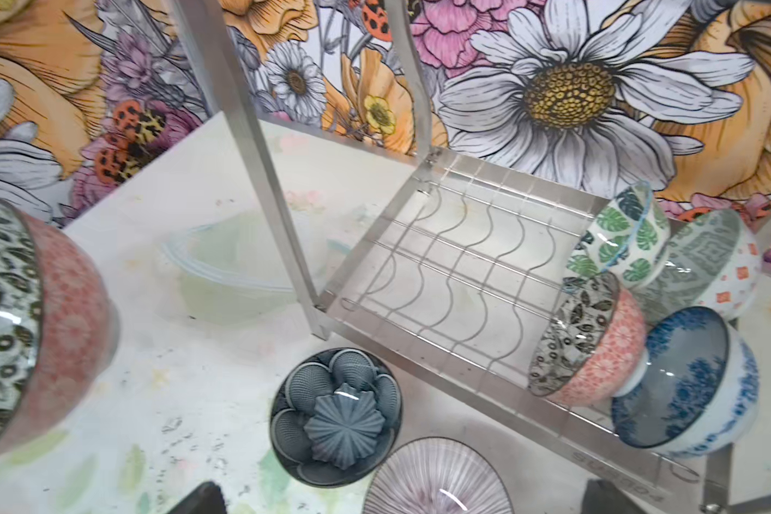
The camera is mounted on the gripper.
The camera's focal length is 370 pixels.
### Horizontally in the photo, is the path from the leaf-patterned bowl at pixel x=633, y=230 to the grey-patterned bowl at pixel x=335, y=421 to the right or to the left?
Left

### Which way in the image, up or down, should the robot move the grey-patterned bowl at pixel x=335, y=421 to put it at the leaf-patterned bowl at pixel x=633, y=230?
Up

